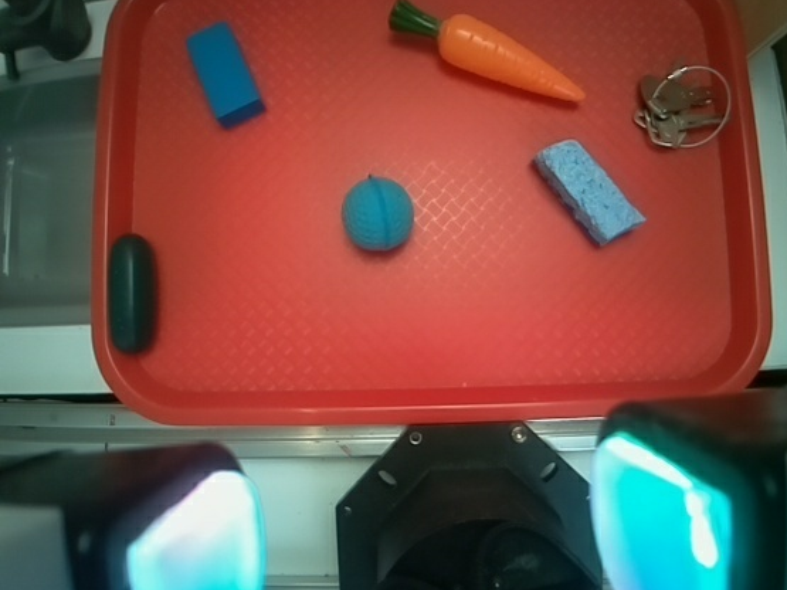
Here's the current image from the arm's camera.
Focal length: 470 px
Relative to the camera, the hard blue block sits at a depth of 27.4 cm.
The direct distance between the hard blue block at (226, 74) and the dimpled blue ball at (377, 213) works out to 13.3 cm.
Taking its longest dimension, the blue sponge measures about 6.6 cm.
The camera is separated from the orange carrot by 27.1 cm.
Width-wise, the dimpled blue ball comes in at 3.8 cm.
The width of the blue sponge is 2.9 cm.
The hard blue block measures 3.0 cm across.
